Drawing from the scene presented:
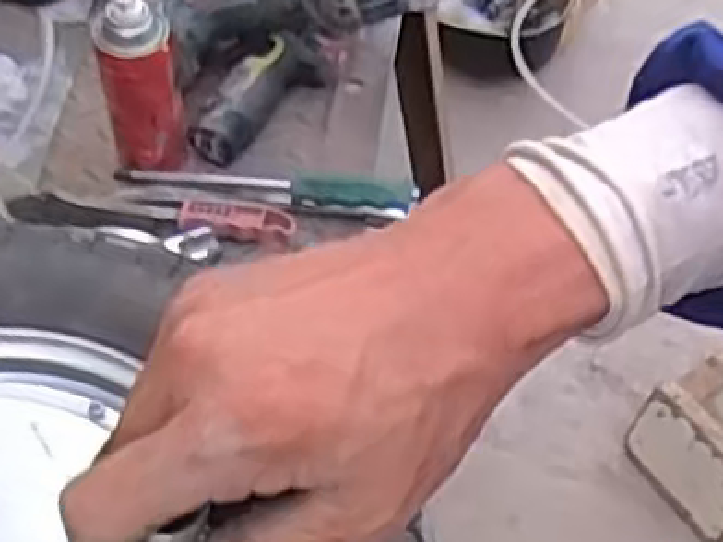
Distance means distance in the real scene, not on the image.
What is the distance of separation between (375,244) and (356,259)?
1.0cm

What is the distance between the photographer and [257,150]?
103.9 centimetres

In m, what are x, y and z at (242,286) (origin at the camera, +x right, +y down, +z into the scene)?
(-0.032, 0.005, 0.314)

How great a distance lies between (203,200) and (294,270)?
26.51 inches

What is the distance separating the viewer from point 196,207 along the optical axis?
974mm

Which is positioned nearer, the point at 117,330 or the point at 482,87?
the point at 117,330

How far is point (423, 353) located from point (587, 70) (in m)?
1.977

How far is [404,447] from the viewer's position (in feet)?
0.986

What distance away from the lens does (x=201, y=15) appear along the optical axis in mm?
1046

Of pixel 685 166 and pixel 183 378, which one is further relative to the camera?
pixel 685 166

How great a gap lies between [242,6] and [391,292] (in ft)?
2.531

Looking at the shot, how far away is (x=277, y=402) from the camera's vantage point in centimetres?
28.2

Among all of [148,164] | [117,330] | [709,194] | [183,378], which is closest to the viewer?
[183,378]

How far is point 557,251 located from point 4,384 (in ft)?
0.959

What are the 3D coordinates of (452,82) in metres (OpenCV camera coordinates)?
(0.176, -0.360, 2.226)

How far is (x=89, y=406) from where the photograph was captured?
513mm

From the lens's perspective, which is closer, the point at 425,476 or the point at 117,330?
the point at 425,476

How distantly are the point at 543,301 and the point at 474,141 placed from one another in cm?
198.7

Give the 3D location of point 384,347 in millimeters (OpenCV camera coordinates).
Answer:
(6, 20, 301)

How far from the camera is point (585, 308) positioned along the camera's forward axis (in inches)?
12.79

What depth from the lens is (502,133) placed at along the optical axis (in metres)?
2.263

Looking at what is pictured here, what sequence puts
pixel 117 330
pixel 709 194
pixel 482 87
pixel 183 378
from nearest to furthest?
pixel 183 378
pixel 709 194
pixel 117 330
pixel 482 87

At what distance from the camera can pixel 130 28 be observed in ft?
2.922
